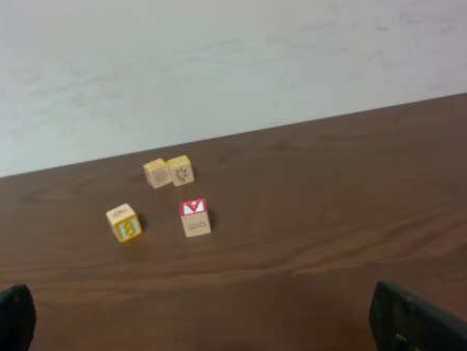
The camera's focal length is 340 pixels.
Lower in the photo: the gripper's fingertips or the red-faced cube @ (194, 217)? the gripper's fingertips
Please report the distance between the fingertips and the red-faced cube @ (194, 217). 11.0 in
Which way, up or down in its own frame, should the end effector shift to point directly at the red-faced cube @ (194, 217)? down
